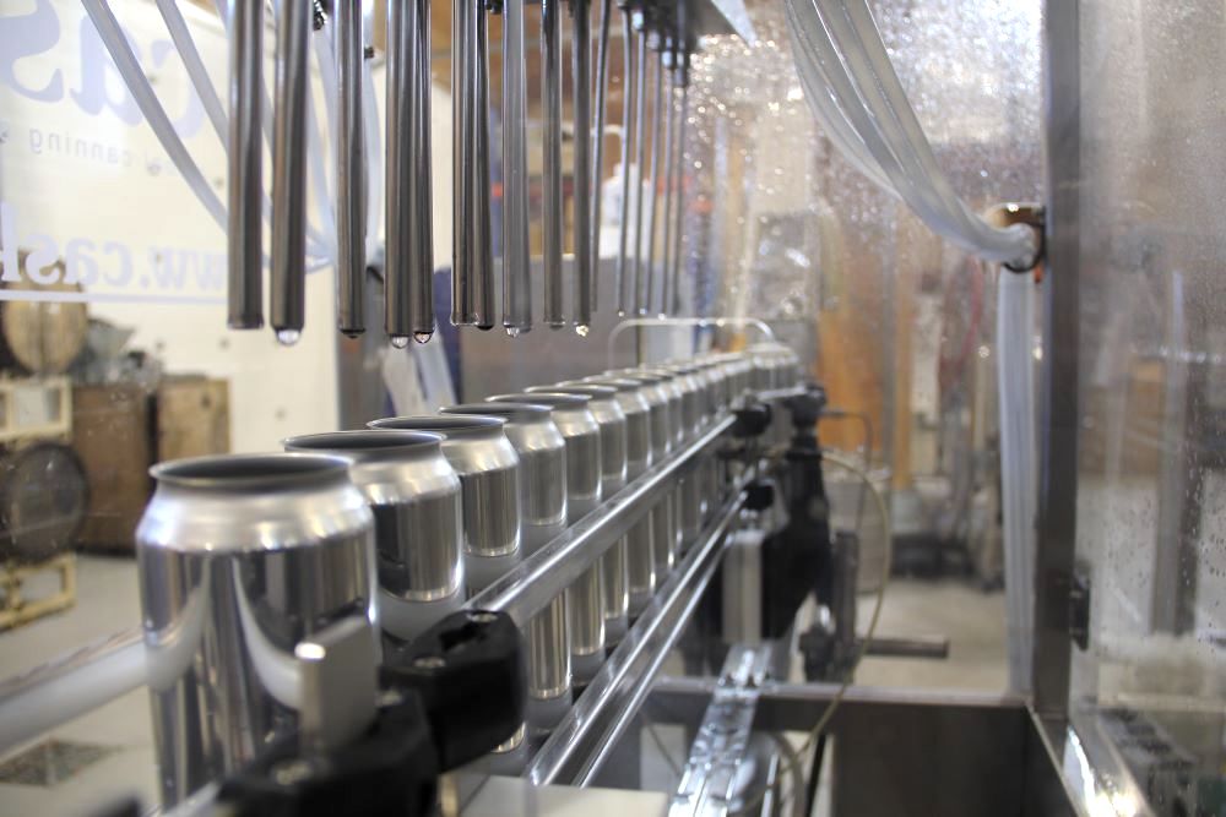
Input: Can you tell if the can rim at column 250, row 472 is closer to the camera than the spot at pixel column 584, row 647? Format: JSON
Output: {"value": true}
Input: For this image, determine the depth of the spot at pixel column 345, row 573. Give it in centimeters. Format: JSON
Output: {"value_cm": 37.6}
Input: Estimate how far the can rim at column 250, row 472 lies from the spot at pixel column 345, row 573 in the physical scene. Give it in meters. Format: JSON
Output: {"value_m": 0.048}
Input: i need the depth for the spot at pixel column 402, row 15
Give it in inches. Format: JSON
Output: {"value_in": 19.9}
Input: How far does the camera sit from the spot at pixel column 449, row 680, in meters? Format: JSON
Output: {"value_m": 0.372}
